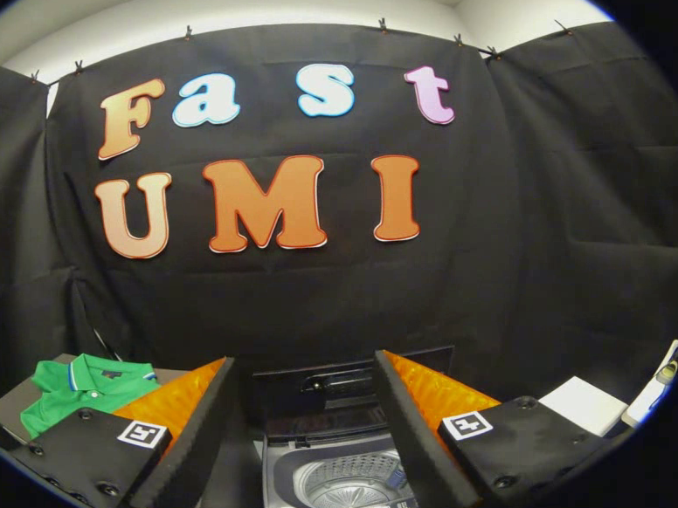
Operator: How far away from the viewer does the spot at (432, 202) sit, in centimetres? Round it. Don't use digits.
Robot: Ninety-four centimetres
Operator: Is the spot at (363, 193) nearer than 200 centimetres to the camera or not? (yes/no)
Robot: Yes
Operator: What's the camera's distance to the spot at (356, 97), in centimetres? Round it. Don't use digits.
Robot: Eighty-five centimetres
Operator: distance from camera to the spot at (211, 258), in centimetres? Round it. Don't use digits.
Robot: Eighty-eight centimetres
